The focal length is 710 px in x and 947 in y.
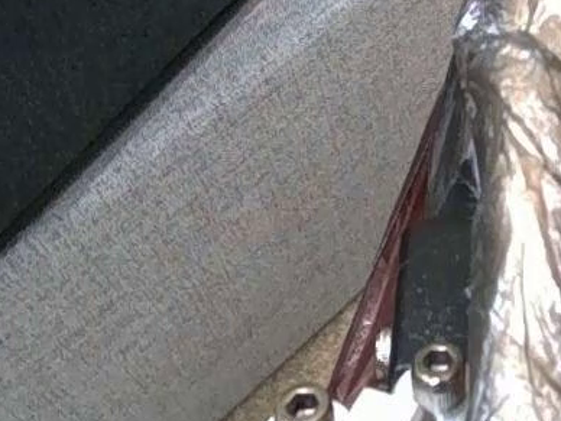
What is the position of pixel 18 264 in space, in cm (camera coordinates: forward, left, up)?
(31.9, 10.4, -1.5)

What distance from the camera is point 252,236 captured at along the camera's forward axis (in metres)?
0.382

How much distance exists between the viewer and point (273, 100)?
341 millimetres

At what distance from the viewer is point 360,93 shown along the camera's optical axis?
36.9 cm

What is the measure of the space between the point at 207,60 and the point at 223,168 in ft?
0.132

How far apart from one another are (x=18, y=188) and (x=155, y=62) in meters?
0.064

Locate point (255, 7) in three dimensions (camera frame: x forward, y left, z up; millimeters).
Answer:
(337, 11, 71)

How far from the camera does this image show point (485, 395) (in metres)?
0.094

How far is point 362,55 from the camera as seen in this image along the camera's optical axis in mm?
357

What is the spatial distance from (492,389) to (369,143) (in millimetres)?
303

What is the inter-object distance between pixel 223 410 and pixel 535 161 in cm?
37.0

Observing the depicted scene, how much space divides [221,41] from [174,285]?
0.319ft

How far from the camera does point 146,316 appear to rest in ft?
1.228

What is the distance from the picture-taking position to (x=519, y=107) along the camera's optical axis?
0.335 feet

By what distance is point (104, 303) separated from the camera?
355mm

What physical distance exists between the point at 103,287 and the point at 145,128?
62mm

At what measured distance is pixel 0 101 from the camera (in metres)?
0.279

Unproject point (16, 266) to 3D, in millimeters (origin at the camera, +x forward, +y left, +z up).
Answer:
(320, 104, -16)
